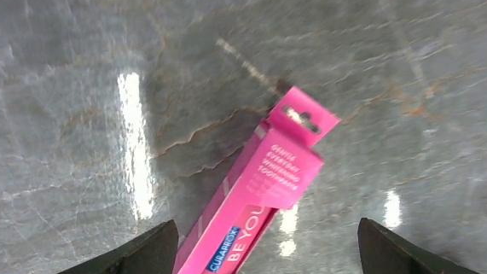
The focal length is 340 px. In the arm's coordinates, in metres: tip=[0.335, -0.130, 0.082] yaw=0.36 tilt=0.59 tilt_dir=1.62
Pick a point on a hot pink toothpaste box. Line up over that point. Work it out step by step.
Hot pink toothpaste box: pixel (276, 166)
Where the gripper would land: (254, 199)
Gap right in the picture ≈ 0.013 m
Gap up in the picture ≈ 0.018 m
Picture right, in the arm's axes = (cos(yaw), sin(yaw)) = (cos(0.36), sin(0.36)) = (0.936, 0.352)
Picture up, in the arm's axes = (-sin(yaw), cos(yaw)) = (-0.352, 0.936)
Move = gap right × picture right + gap up × picture up = 0.013 × (0.936, 0.352) + 0.018 × (-0.352, 0.936) = (0.006, 0.021) m
Goal = tip + move = (0.335, -0.130) + (0.006, 0.021) = (0.341, -0.109) m
Length of the move = √(0.006² + 0.021²) = 0.022 m
Lined up before the move (within 0.02 m)? 0.022 ≥ 0.02, so no
